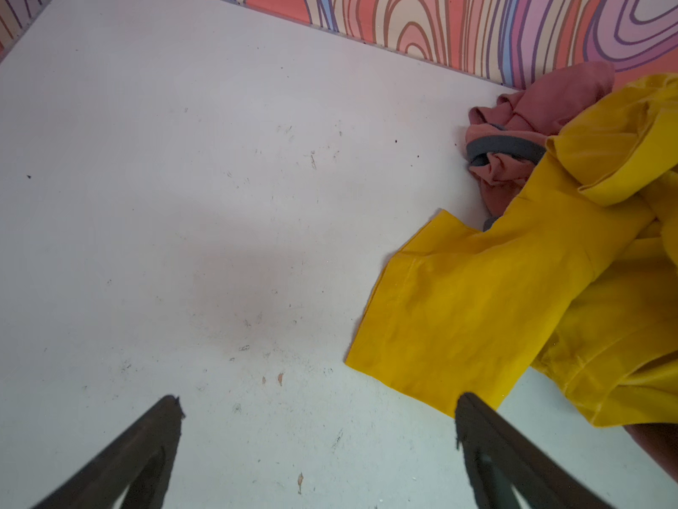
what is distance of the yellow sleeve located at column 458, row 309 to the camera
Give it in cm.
23.6
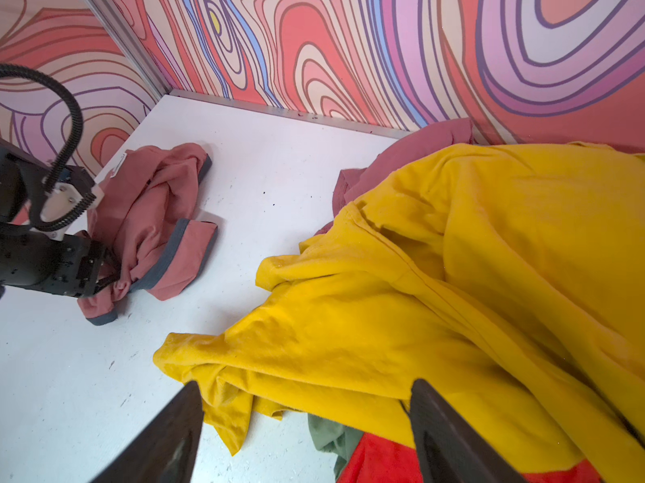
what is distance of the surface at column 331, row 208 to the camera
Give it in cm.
40.1
